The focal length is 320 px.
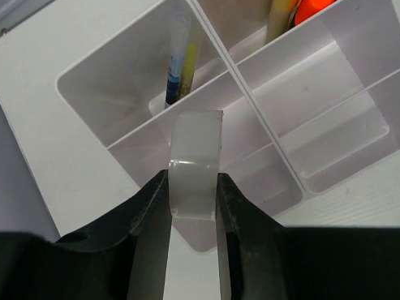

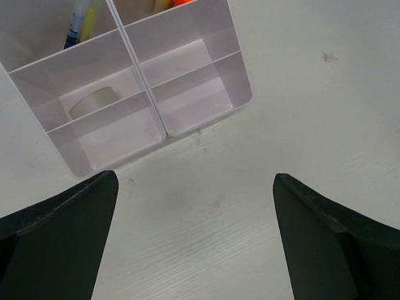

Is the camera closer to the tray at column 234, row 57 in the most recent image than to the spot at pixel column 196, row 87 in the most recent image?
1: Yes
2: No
1
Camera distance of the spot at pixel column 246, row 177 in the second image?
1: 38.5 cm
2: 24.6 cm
1
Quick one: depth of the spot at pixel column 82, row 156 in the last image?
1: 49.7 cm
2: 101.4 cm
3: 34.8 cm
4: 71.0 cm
3
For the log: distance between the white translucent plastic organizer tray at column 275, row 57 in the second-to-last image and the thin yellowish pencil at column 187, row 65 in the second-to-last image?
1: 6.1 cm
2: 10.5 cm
1
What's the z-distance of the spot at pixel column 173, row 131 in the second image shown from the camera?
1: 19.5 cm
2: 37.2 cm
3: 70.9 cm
2
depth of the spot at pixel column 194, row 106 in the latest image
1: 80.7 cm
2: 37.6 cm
2
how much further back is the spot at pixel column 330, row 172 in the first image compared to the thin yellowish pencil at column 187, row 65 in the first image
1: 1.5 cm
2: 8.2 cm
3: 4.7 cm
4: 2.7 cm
3
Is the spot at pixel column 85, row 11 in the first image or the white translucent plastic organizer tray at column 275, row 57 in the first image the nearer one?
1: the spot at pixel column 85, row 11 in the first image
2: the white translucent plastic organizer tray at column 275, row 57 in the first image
2
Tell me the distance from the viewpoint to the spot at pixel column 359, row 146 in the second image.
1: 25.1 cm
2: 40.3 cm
2
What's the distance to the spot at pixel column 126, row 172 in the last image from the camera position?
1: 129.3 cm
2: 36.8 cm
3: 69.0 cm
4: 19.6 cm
2
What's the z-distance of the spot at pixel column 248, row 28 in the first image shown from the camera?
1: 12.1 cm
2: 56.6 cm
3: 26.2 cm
3
